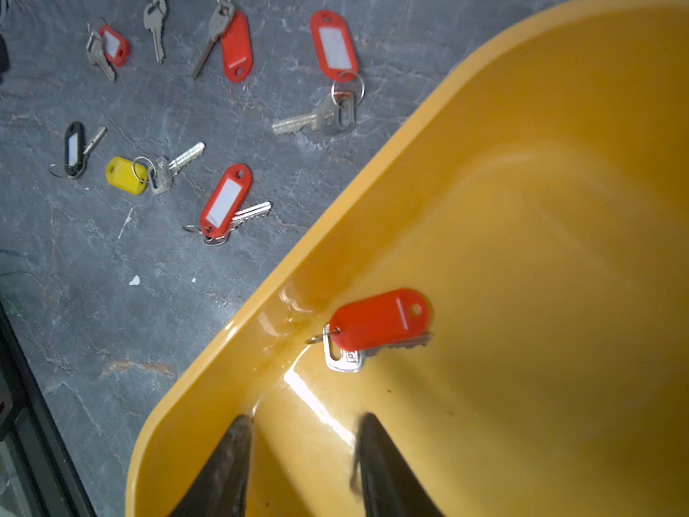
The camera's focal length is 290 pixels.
Between the red-tagged key near (329, 27) and the yellow-tagged key near (122, 178), which object is the closer one to the gripper's fingertips?
a) the red-tagged key
b) the yellow-tagged key
=> a
Which way should the gripper move sideways to get away from the red key near (389, 318), left or right?
a) left
b) right
=> a
The red key near (389, 318) doesn't move, so does the yellow-tagged key near (122, 178) have to travel farther from the camera or closer to the camera to get to it?
a) farther
b) closer
=> b
Choose down or up: on screen, which way is the red-tagged key near (329, 27) from the red key near (389, 318)?
a) up
b) down
=> a
